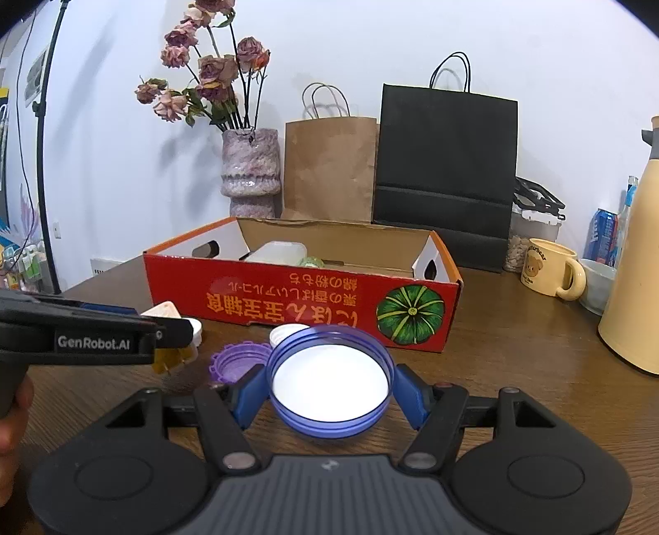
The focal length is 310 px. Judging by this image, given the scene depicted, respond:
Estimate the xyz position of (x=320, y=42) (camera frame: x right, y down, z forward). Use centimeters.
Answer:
(-2.1, -53.5, 58.6)

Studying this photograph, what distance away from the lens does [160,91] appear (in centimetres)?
59.2

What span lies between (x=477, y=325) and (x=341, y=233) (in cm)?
25.2

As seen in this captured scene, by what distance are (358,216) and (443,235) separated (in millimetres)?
174

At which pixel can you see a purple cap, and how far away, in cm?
(237, 363), 22.1 cm

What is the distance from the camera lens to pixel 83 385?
7.39 inches

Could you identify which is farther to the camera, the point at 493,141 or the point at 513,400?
the point at 493,141

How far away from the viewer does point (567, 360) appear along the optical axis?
0.247 m

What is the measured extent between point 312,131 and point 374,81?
0.182 meters

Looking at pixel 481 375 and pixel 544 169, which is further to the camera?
pixel 544 169

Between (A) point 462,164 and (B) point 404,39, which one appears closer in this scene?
(A) point 462,164

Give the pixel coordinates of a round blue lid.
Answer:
[330, 380]

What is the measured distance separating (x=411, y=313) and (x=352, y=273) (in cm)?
6.3

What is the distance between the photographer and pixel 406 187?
534 millimetres

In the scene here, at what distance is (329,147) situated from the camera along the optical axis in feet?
1.988

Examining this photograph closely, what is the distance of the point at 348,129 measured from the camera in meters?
0.585

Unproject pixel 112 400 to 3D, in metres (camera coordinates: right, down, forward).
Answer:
(-0.171, 0.099, 0.180)

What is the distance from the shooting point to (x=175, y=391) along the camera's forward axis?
0.202 m

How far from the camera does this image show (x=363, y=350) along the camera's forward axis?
0.537ft
